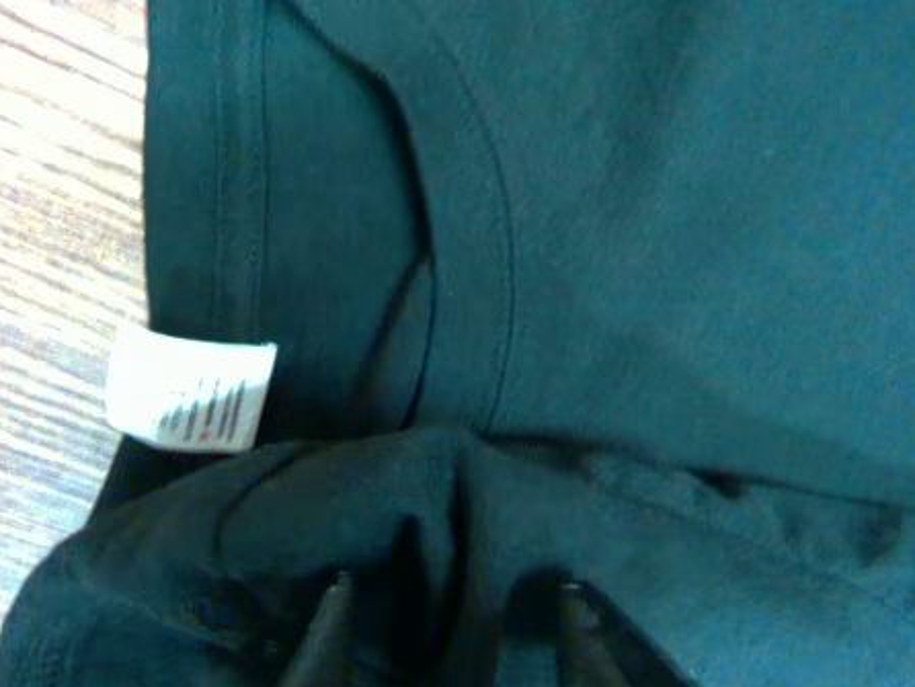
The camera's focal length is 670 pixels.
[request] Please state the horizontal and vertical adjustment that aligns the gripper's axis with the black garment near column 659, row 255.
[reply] Right: 4.8 cm, then up: 2.7 cm.
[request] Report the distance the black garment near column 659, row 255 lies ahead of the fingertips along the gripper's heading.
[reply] 8.4 cm.
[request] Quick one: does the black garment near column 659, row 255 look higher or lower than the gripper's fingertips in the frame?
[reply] Higher.
